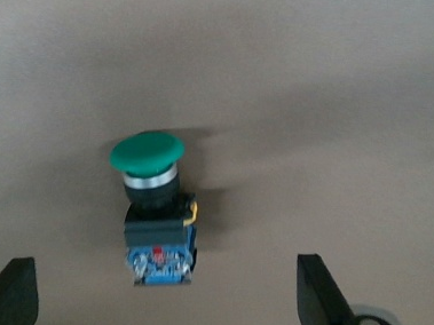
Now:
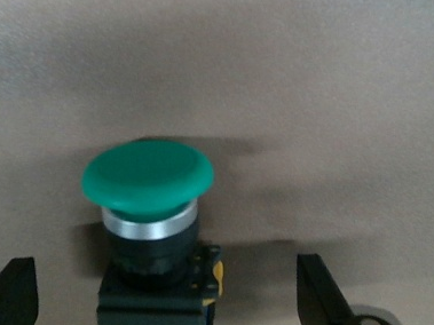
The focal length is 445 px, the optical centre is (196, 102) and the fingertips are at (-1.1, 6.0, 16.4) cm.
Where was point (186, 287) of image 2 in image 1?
[175, 215]
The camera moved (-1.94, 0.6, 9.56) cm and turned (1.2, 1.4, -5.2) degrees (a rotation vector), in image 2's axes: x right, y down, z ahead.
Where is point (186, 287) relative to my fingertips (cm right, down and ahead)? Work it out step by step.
Same point in image 1: (175, 215)
Lens distortion: small
Without the rotation = (175, 215) rotated by (-1.2, -1.4, 5.2) degrees = (153, 222)
Disparity in y = 222 − 287 = -65 px
Pixels from centre = 222 − 102 = 120 px
Depth = (focal length × move down − pixels from centre × move ahead) / disparity = (445 × 0.6 − 120 × 9.56) / (-65) = (267 − 1147.2) / (-65) = -880.2 / (-65) = 13.5 cm
Right of the camera = (x − centre x) × depth / focal length = (186 − 196) × 13.5 / 445 = -0.3 cm
Down from the camera = (y − centre y) × depth / focal length = (287 − 102) × 13.5 / 445 = 5.6 cm
From the fingertips = (right, down, depth) − fingertips = (-0.3, 5.6, 13.5) − (-1.1, 6.0, 16.4) = (0.8, -0.4, -2.9) cm
Between the fingers? maybe
